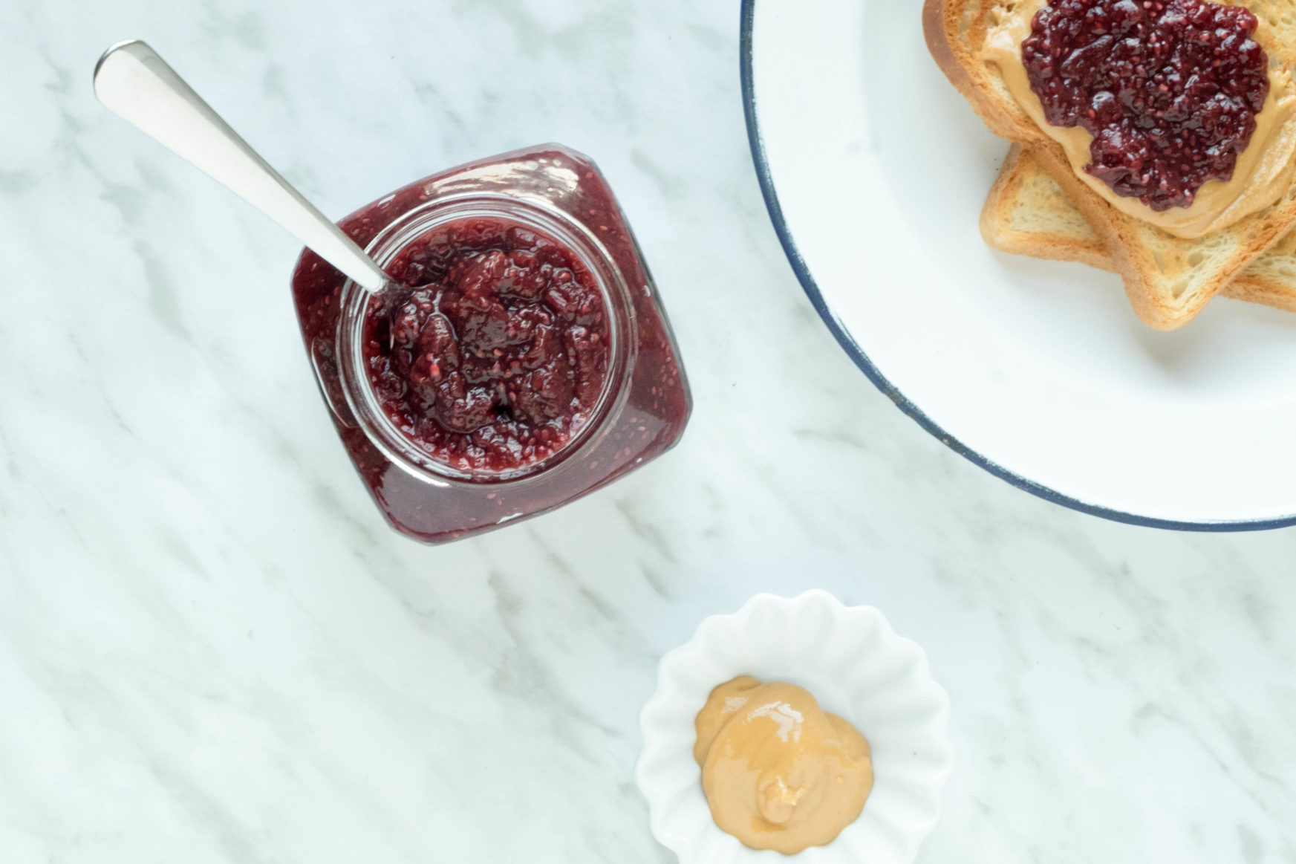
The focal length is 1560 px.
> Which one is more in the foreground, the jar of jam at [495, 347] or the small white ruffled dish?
The jar of jam.
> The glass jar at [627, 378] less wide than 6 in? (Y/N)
Y.
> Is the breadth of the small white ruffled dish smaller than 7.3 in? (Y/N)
Y.
